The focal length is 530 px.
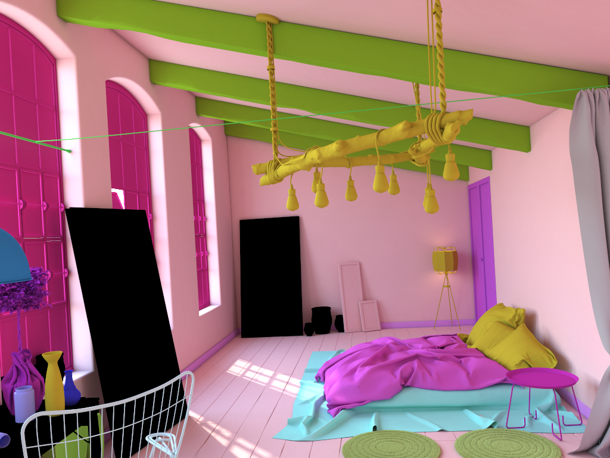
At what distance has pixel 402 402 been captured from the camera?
210 inches

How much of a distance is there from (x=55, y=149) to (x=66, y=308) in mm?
1450

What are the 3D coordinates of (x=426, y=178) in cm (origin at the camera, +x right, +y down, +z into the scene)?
(225, -105, 982)

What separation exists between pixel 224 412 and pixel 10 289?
3.01m

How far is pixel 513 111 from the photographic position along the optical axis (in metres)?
5.60

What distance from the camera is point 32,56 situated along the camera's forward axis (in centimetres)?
455

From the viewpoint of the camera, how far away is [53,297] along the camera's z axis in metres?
4.65

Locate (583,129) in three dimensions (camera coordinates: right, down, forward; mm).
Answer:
(2043, -777, 3875)

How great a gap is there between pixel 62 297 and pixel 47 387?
173 centimetres

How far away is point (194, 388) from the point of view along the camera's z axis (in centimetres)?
661

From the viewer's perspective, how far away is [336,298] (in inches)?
394

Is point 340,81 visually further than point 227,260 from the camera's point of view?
No

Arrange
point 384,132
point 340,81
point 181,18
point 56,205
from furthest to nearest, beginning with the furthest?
point 340,81
point 56,205
point 181,18
point 384,132

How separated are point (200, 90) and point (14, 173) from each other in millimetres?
2801

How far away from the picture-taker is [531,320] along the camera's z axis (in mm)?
6399

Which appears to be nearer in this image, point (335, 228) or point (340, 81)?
point (340, 81)

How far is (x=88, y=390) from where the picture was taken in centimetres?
473

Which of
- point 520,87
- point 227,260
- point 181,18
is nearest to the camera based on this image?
point 520,87

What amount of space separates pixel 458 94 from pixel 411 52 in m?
1.35

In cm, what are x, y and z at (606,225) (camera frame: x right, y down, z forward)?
(221, -7, 387)

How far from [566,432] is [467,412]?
35.2 inches

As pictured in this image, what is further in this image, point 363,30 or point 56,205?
point 56,205

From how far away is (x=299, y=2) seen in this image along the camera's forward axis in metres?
3.90
